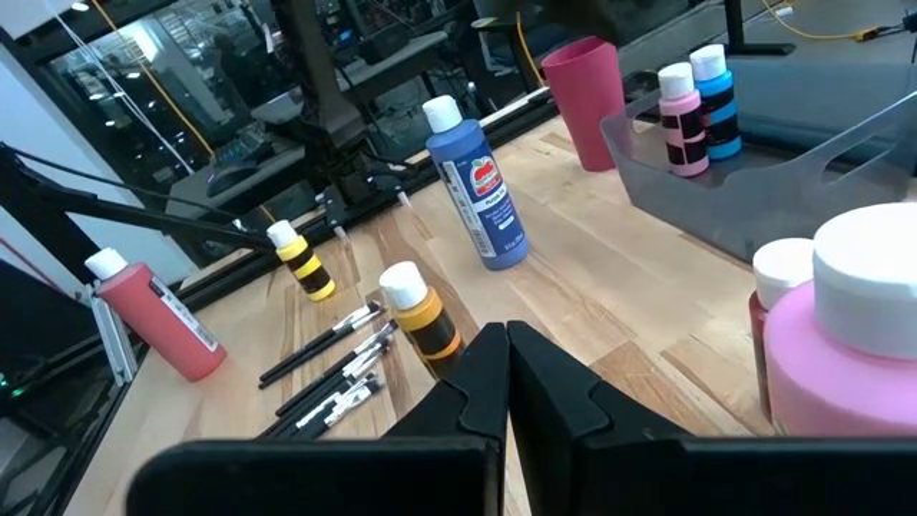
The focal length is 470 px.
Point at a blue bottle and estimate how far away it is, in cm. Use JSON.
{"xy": [456, 144], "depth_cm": 38.4}
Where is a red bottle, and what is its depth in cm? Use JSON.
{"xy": [135, 293], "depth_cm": 45.9}
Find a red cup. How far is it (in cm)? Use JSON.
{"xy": [581, 66], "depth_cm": 46.2}
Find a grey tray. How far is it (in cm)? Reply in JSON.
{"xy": [768, 194], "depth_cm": 28.7}
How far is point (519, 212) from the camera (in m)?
0.531
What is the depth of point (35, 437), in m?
0.537
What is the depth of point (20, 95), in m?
2.794
